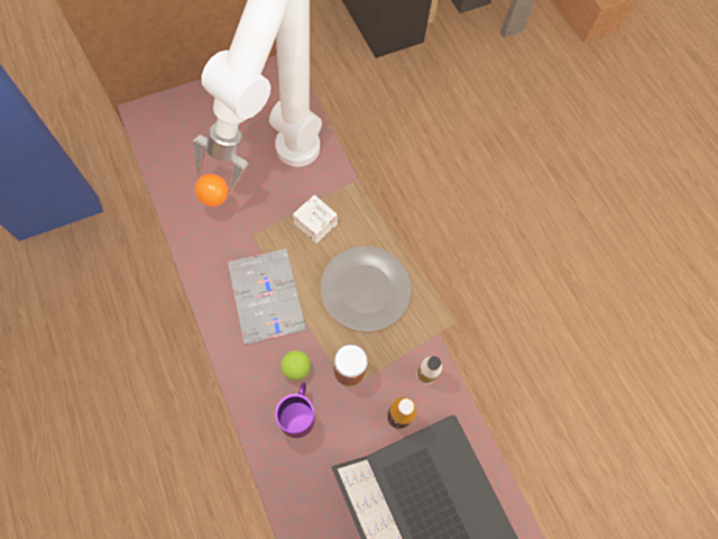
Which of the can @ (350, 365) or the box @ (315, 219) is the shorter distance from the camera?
can
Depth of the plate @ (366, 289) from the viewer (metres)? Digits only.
1.47
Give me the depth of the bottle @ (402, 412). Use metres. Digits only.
1.22
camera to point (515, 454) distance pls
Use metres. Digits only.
2.12
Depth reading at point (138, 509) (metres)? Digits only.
2.00
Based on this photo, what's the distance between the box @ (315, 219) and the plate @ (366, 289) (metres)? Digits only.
0.22
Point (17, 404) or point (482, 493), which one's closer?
point (482, 493)
